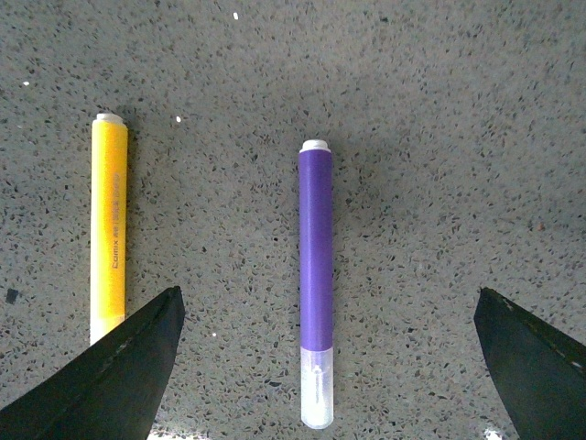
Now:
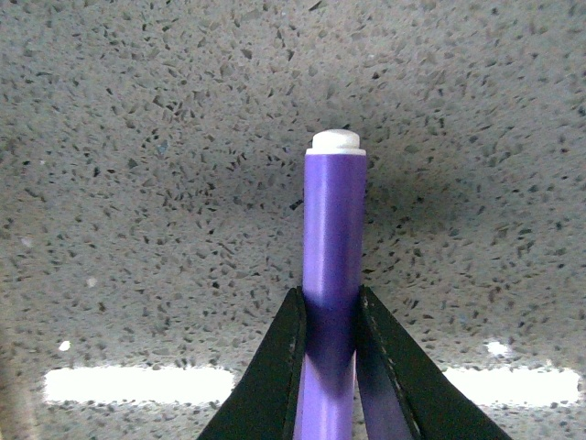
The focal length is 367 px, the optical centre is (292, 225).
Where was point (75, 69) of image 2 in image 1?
[211, 112]
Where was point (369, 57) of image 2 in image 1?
[371, 118]
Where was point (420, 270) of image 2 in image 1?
[397, 236]
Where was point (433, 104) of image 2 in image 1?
[404, 144]
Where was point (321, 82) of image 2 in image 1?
[345, 128]
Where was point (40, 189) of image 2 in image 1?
[179, 175]
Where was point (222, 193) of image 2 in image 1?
[286, 184]
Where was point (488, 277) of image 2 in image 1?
[437, 242]
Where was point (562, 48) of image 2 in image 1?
[470, 121]
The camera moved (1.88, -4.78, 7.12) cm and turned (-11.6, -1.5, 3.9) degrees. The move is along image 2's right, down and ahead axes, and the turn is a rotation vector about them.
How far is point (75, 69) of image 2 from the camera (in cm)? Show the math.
Same point in image 1: (211, 112)
Lens distortion: small
Corrected for the turn = (211, 112) rotated by (11.6, 1.5, -3.9) degrees = (204, 31)
Shift in x = 204 - 75 = 129 px
Pixels from centre = 204 - 292 = -88 px
Depth = (focal length × move right - pixels from centre × move ahead) / shift = (367 × 1.88 - (-88) × 7.12) / 129 = (689.96 - (-626.56)) / 129 = 1316.52 / 129 = 10.2 cm
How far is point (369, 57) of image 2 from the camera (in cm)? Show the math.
Same point in image 1: (371, 118)
Lens distortion: small
Corrected for the turn = (371, 118) rotated by (11.6, 1.5, -3.9) degrees = (378, 24)
Shift in y = 24 - 57 = -33 px
Pixels from centre = 24 - 225 = -201 px
Depth = (focal length × move down - pixels from centre × move ahead) / shift = (367 × (-4.78) - (-201) × 7.12) / (-33) = (-1754.26 - (-1431.12)) / (-33) = -323.14 / (-33) = 9.8 cm
